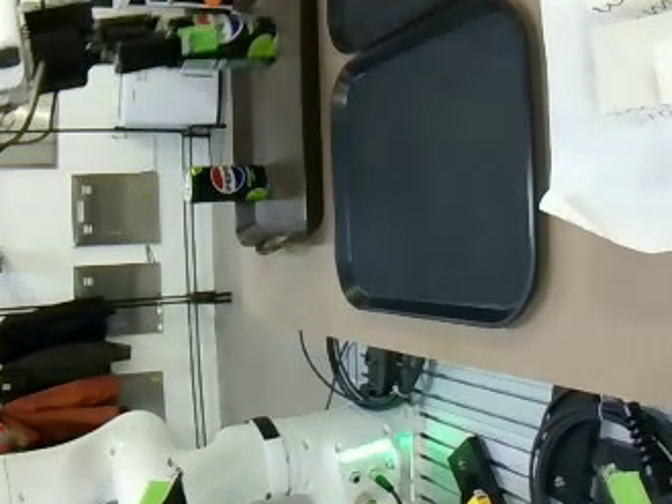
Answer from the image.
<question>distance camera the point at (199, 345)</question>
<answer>approximately 508.9 cm</answer>
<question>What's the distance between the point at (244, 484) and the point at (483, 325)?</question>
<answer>approximately 53.0 cm</answer>
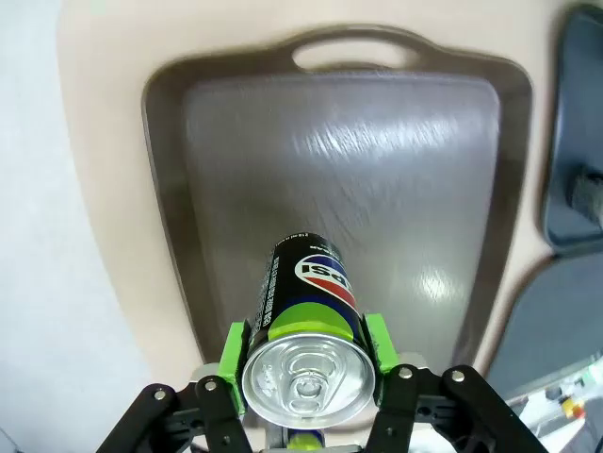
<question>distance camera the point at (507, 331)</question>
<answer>approximately 34.6 cm</answer>
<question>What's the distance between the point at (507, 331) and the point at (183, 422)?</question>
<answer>approximately 38.7 cm</answer>
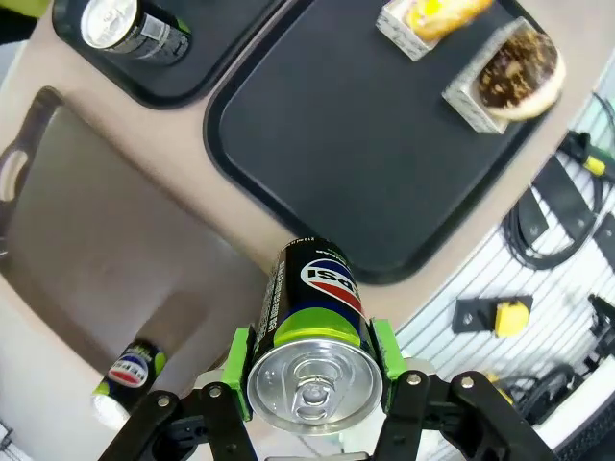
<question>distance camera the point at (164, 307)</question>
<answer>approximately 38.2 cm</answer>
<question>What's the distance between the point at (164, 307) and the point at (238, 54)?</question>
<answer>approximately 29.1 cm</answer>
